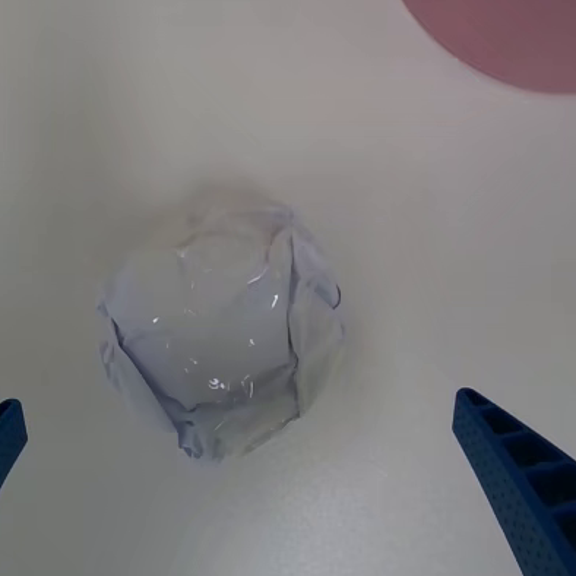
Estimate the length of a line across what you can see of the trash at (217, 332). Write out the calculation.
Actual size ≈ 6.7 cm
Edges: (141, 413), (310, 235)
Apparent size = √((310 − 141)² + (413 − 235)²) = 245 px
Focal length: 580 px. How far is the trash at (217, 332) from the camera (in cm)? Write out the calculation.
Depth = focal length × actual size ÷ apparent size = 580 × 6.7 ÷ 245 = 15.9 cm
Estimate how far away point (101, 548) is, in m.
0.196
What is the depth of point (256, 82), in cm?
23.6
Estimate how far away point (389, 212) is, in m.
0.227
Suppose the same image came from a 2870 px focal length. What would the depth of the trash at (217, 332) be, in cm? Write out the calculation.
Depth = focal length × actual size ÷ apparent size = 2870 × 6.7 ÷ 245 = 78.5 cm
